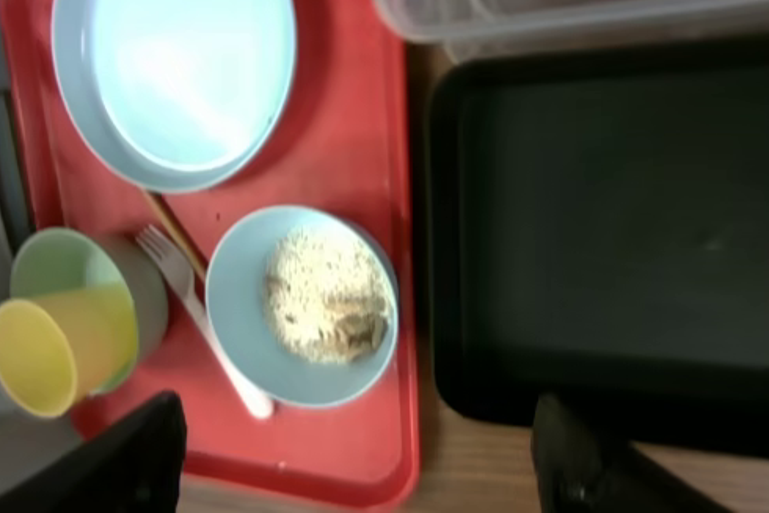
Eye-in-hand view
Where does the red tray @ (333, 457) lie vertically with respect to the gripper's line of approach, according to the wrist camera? 8.7 inches down
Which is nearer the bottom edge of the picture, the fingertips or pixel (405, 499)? pixel (405, 499)
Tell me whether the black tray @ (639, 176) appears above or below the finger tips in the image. above
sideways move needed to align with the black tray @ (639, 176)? 5.6 inches right
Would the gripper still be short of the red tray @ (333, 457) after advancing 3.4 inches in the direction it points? yes
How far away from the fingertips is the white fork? roughly 12.1 inches
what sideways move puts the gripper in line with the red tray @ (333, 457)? 0.7 inches left
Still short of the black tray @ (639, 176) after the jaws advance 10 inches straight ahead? no
